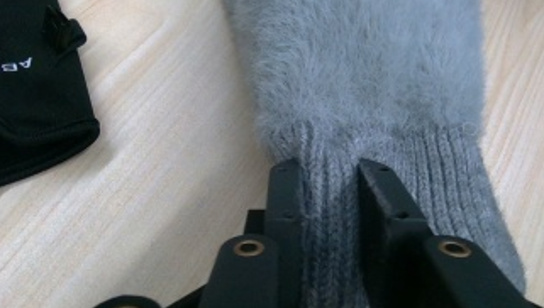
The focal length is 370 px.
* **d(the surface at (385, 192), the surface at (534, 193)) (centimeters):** 14.0
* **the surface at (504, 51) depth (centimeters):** 20.9
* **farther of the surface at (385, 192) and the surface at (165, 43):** surface at (165, 43)
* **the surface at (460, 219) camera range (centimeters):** 10.8
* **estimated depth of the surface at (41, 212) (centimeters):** 14.0
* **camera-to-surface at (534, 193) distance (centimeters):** 17.7
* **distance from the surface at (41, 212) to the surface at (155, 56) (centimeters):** 7.9
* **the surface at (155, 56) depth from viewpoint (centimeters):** 17.1
